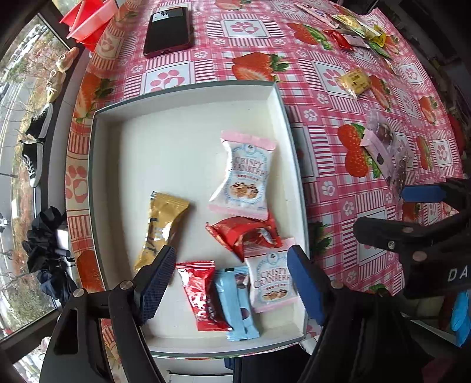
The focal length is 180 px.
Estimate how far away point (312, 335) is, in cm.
17.6
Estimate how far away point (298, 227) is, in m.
0.16
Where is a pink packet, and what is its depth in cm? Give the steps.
Position in the image: (241, 194)
Edge pixels: (237, 215), (251, 135)
Size in pixels = sqrt((251 - 237)^2 + (215 - 135)^2) = 81 px
Physical size ≈ 7.8 cm
Depth = focal length * physical size / size in pixels = 180 * 7.8 / 81 = 17.3 cm
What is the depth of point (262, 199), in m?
0.16
